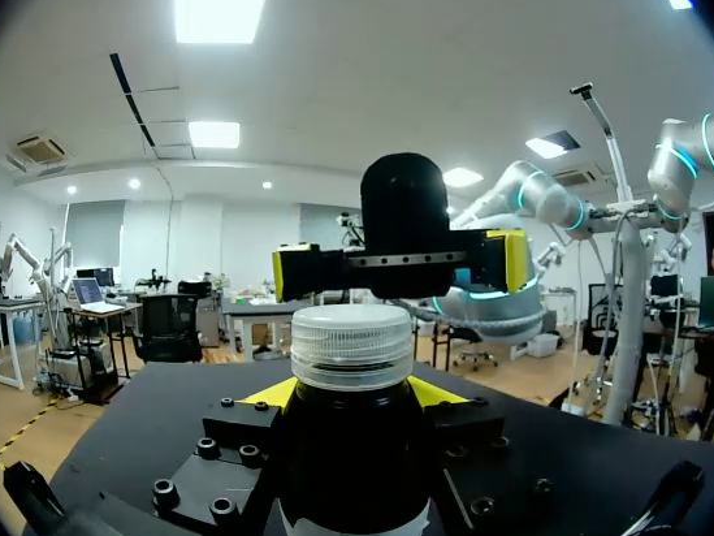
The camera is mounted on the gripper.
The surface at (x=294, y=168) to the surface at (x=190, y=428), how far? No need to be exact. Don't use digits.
Three hundred twenty-nine centimetres.
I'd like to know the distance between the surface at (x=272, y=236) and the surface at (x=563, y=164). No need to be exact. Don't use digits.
Four hundred fifty-six centimetres.
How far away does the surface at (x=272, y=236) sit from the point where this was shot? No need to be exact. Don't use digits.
Four hundred twenty-one centimetres.
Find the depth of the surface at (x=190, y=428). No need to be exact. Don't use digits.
Thirty centimetres.
